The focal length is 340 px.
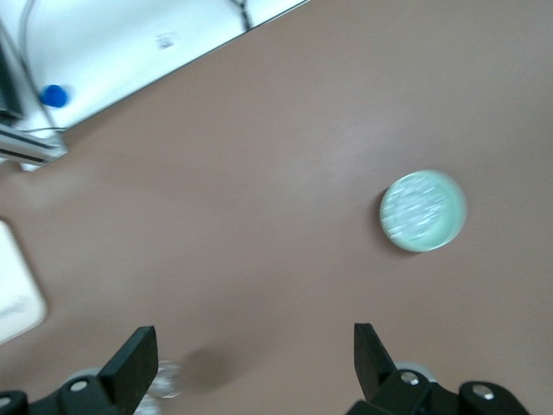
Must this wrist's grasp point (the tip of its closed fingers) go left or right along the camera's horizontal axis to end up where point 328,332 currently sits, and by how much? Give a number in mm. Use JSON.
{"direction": "right", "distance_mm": 104}

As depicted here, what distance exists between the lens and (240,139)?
630 mm

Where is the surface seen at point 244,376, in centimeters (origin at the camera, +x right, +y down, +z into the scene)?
(-6.2, 31.1, 61.7)

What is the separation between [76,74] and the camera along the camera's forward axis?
0.626 metres

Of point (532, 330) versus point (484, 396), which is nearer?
point (484, 396)

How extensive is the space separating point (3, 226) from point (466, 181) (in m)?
0.876

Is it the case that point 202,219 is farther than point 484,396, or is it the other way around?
point 202,219

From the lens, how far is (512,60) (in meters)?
0.627

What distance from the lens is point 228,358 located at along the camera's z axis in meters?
0.619

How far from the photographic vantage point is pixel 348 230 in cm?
62.2

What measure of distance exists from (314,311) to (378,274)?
5.34 inches

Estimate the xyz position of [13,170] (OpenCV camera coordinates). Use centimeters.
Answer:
(-50.7, -7.3, 63.3)

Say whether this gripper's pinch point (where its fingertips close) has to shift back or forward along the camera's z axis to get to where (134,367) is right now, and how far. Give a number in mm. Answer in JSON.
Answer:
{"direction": "back", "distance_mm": 40}

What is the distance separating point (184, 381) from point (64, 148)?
495mm

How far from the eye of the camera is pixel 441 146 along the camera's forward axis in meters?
0.624

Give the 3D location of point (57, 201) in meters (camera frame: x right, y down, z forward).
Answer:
(-0.421, -0.015, 0.631)

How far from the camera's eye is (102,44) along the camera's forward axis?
62.7cm

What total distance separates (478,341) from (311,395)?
32.4 cm

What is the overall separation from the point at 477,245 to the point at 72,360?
789 mm

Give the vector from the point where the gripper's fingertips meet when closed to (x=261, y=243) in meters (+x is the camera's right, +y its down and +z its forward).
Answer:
(-0.021, 0.004, 0.460)

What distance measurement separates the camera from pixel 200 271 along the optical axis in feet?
2.046

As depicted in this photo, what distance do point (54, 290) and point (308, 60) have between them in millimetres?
650

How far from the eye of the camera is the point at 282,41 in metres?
0.634

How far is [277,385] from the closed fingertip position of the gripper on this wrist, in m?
0.525

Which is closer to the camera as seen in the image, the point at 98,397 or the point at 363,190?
the point at 98,397
